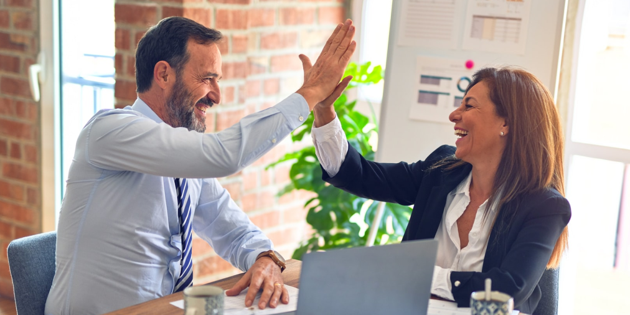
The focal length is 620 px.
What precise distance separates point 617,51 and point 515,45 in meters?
0.50

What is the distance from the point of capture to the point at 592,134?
8.55 feet

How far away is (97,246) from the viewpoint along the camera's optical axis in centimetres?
153

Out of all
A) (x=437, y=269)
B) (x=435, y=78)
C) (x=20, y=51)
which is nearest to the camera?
(x=437, y=269)

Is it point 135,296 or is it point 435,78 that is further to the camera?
point 435,78

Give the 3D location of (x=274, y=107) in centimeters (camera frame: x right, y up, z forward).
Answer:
(-10, 12, 148)

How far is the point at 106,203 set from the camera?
1.53 metres

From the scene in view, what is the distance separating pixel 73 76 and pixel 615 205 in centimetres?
267

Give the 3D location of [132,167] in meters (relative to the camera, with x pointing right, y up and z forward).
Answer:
(-0.43, -0.02, 1.47)

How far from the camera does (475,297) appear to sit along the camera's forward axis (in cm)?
112

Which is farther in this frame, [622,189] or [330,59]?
[622,189]

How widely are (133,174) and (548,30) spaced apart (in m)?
1.59

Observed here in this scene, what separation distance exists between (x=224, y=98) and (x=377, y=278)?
1642mm

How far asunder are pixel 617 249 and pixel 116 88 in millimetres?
2520

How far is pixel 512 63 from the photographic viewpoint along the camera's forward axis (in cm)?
235

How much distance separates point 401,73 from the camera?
256cm

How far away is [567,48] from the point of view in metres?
2.51

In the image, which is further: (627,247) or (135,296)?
(627,247)

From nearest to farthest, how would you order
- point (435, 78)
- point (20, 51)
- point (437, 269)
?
1. point (437, 269)
2. point (435, 78)
3. point (20, 51)

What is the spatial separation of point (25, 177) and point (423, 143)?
78.5 inches

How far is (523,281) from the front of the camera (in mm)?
1481

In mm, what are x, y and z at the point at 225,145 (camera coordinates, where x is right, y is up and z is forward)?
(-204, 28, 1414)

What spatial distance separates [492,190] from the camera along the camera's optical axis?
175 centimetres
